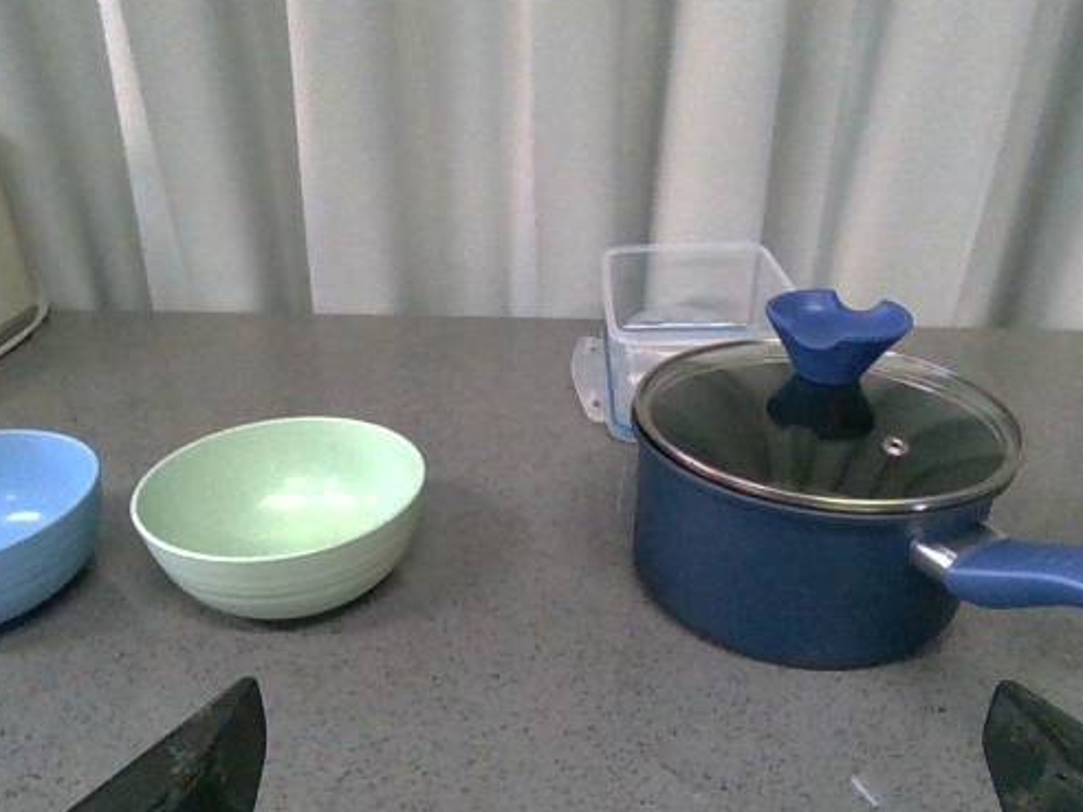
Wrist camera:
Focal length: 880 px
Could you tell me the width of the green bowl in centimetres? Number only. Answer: 12.5
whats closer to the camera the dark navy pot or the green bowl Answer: dark navy pot
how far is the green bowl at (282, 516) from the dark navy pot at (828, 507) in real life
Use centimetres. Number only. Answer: 28.1
